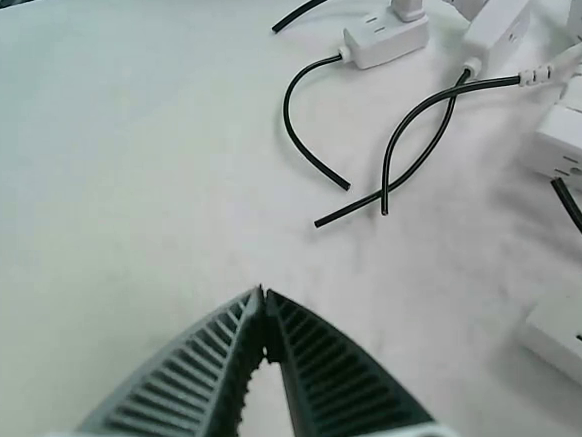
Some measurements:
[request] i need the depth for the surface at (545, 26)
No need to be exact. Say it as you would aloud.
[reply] Twenty-eight centimetres
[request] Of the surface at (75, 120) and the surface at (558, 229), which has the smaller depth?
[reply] The surface at (558, 229)
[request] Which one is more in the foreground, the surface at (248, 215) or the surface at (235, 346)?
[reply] The surface at (235, 346)
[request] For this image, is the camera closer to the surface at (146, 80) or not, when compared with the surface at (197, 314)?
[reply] Nope
